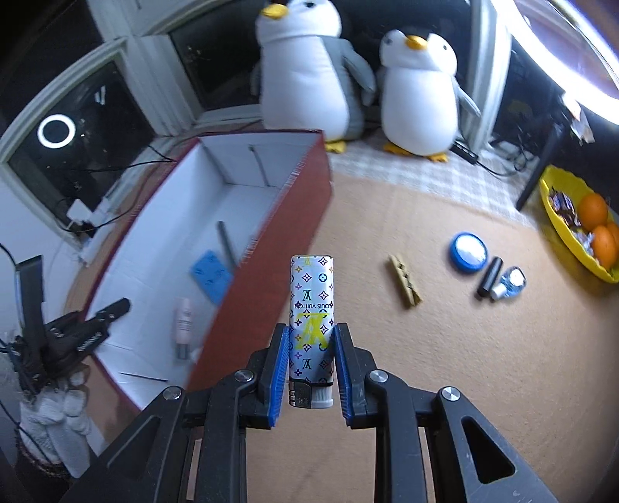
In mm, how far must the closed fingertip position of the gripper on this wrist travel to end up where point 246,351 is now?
89

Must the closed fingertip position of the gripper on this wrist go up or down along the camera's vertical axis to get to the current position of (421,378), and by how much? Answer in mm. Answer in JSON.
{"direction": "down", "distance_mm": 69}

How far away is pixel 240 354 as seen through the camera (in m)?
0.18

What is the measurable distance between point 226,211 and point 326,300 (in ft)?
0.88

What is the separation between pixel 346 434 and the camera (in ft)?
0.59

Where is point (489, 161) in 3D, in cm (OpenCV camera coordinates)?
(31.8, -18.9, 30.3)

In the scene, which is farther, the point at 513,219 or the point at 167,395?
the point at 513,219

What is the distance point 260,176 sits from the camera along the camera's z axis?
32.1 cm

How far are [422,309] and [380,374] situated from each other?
6.72 inches

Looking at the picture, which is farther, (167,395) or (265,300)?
(265,300)

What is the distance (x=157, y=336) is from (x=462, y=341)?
1.178ft

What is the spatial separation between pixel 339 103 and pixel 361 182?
5.10 inches

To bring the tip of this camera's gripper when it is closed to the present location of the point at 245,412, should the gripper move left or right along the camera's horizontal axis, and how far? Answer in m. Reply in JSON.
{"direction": "left", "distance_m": 0.022}

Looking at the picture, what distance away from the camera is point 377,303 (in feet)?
0.77

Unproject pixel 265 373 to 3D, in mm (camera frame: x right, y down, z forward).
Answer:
(-16, 38, 80)

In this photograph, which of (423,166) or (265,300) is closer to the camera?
(265,300)

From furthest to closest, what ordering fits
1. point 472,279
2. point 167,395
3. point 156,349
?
1. point 156,349
2. point 472,279
3. point 167,395

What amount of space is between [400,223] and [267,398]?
257mm

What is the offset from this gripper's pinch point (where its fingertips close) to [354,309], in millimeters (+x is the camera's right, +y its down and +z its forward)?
(44, 5, 107)

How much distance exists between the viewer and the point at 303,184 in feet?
0.69

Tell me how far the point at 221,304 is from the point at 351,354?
0.09 metres

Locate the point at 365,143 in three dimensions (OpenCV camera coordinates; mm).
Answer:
(93, -213, 360)

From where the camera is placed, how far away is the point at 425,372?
0.20m

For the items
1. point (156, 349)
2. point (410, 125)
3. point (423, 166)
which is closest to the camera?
point (156, 349)

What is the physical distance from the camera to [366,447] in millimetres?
171

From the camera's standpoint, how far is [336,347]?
10.3 centimetres

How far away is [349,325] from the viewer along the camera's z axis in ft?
0.75
